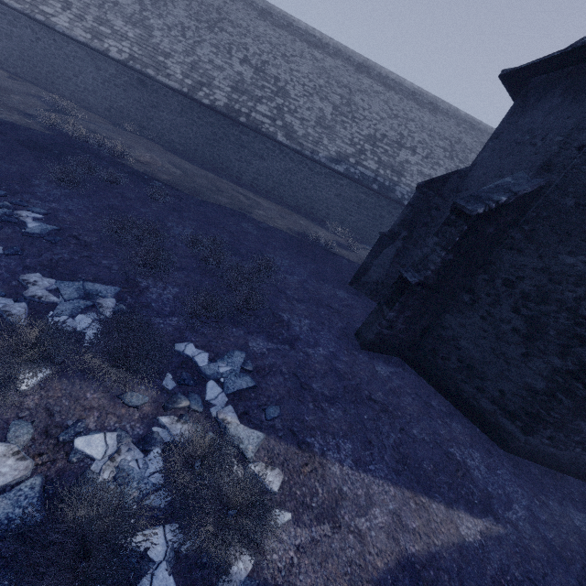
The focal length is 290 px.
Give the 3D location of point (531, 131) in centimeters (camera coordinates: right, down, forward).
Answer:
(540, -366, 664)

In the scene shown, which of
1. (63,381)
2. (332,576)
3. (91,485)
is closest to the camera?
(91,485)

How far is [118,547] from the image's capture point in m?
2.64

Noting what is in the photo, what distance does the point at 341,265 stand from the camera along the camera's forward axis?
489 inches

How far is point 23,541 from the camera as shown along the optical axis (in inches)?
101

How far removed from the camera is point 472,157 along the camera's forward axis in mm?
18766

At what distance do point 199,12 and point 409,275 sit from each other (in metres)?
20.0

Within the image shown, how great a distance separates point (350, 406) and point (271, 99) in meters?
16.7

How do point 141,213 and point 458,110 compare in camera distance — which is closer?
point 141,213

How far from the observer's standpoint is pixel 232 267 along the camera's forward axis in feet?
26.2

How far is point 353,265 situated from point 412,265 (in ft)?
19.8

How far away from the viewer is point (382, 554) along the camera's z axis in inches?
153

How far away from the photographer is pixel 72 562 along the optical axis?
8.68ft

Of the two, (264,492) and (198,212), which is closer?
(264,492)

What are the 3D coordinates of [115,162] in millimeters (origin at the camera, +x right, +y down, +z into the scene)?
(-6784, -4996, 11219)

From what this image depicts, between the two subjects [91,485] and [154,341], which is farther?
[154,341]

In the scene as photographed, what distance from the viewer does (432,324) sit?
7562 mm

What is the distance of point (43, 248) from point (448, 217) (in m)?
8.54

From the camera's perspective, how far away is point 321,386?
19.6 feet

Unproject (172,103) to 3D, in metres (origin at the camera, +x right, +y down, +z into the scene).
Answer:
(-6.33, -9.95, 15.41)

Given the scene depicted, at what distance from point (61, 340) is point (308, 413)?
3.97 meters

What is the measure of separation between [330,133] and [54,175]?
13580 millimetres

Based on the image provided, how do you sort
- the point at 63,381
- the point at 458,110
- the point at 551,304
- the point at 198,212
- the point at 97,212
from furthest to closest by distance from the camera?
the point at 458,110 > the point at 198,212 > the point at 97,212 > the point at 551,304 > the point at 63,381
